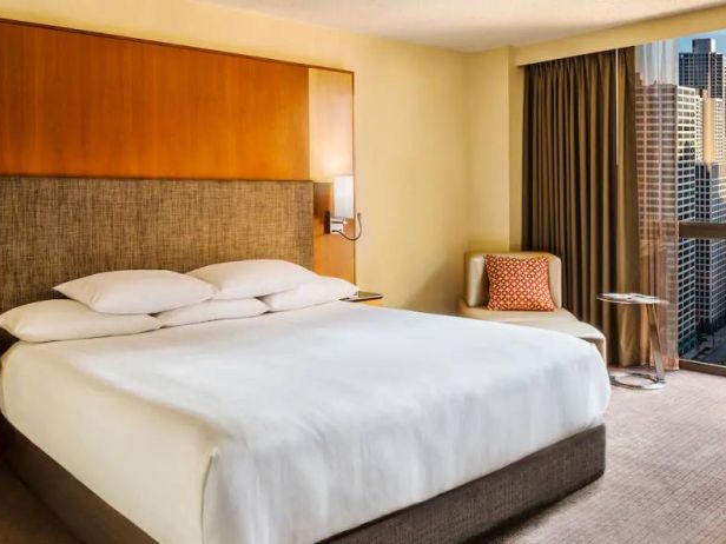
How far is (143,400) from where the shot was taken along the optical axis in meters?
1.96

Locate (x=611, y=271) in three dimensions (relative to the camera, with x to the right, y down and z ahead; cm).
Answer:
(167, 0, 494)

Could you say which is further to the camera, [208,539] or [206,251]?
[206,251]

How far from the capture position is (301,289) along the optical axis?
3.75m

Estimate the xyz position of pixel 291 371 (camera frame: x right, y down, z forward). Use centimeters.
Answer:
(-23, 32, 232)

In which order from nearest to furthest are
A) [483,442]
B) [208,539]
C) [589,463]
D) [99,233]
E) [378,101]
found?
[208,539] → [483,442] → [589,463] → [99,233] → [378,101]

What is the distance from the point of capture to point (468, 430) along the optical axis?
225 cm

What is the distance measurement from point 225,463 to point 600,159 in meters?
3.97

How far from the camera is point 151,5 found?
12.1 feet

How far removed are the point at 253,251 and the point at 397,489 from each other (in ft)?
7.40

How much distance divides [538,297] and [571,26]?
5.71 ft

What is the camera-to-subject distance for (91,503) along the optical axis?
2.13m

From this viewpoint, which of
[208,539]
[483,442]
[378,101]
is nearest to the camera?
[208,539]

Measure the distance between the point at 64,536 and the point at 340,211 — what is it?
2529 millimetres

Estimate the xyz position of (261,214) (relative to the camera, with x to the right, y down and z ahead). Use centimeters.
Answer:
(-58, -32, 406)

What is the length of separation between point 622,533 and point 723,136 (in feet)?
10.5

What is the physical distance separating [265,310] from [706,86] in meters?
3.25

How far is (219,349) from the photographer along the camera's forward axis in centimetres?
270

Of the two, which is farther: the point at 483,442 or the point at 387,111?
the point at 387,111

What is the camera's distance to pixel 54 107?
3280mm

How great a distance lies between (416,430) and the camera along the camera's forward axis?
208cm

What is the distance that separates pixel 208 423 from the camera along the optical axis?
1.76 metres

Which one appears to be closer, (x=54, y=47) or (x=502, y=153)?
(x=54, y=47)
